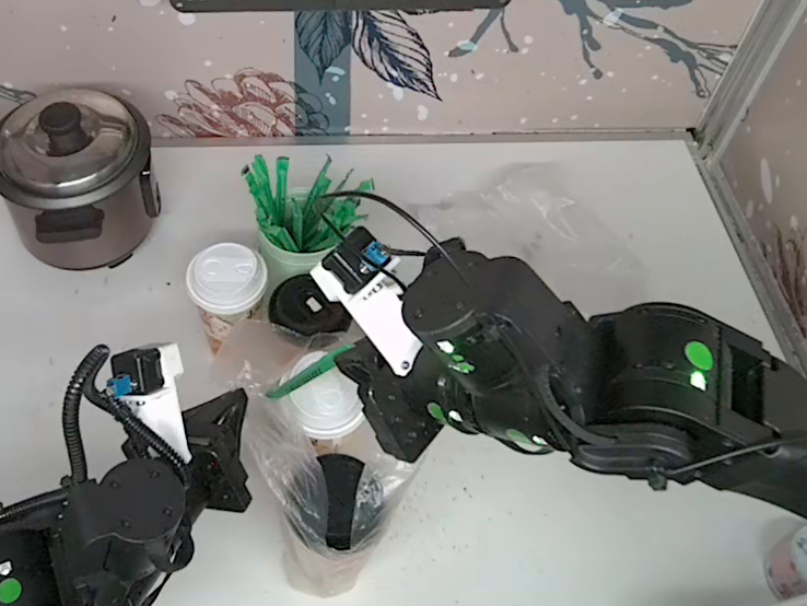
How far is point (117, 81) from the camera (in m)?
1.20
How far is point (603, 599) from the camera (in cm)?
81.1
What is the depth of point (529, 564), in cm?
83.5
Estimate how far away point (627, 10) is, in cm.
111.2
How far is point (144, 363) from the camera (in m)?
0.60
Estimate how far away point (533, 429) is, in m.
0.44
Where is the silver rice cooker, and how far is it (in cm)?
(77, 185), 94.5 cm
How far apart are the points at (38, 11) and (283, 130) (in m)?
0.41
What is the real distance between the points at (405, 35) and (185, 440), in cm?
73.5
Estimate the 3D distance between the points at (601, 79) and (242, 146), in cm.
56.4
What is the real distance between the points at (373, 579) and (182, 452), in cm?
32.9
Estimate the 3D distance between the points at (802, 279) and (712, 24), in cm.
36.8
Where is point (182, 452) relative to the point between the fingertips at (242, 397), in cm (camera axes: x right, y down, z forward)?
-4.2, 2.2, -8.7
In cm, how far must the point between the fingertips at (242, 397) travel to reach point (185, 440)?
10.7
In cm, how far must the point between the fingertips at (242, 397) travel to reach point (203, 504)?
11.5
